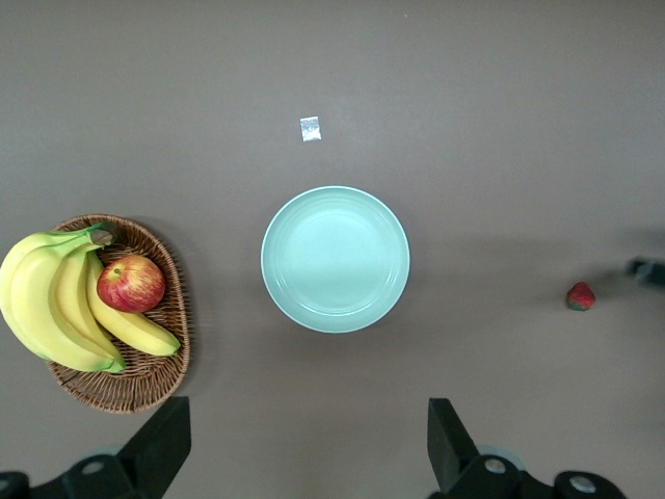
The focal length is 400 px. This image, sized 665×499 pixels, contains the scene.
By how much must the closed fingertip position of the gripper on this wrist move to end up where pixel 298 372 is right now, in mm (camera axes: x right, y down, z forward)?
(-43, 110, 419)

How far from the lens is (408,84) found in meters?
0.52

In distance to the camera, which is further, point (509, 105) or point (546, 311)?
point (546, 311)

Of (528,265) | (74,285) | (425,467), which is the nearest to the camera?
(74,285)

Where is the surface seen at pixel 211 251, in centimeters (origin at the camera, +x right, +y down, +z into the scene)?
(-17.3, -0.4, 55.9)

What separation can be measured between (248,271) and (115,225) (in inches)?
7.20

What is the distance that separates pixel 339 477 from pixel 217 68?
2.002 ft

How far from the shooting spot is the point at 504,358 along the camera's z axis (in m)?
0.57

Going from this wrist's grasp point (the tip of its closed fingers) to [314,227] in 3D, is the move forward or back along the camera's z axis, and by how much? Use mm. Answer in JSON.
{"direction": "forward", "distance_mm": 381}

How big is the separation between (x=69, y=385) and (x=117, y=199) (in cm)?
27.6

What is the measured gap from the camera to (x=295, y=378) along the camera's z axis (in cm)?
58.5

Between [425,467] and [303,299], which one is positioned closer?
[303,299]

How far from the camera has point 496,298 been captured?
562 millimetres

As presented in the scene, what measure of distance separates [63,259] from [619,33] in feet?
2.45

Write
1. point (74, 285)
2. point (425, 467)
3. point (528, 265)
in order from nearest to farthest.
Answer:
point (74, 285)
point (528, 265)
point (425, 467)

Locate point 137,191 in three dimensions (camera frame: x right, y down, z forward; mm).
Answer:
(-272, -85, 550)

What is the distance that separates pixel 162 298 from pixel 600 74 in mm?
654

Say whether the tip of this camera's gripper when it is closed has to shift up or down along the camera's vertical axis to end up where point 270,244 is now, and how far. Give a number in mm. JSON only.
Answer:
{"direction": "up", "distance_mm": 75}

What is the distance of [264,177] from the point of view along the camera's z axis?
543mm

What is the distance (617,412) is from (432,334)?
0.979 ft

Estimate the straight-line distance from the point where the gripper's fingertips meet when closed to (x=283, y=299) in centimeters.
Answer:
39.0

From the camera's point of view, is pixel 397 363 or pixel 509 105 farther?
pixel 397 363

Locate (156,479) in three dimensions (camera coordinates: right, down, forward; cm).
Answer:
(-5.5, 6.9, 12.2)

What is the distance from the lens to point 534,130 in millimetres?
527

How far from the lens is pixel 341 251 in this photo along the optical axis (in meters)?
0.55

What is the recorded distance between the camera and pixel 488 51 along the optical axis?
514 millimetres

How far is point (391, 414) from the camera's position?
0.59 m
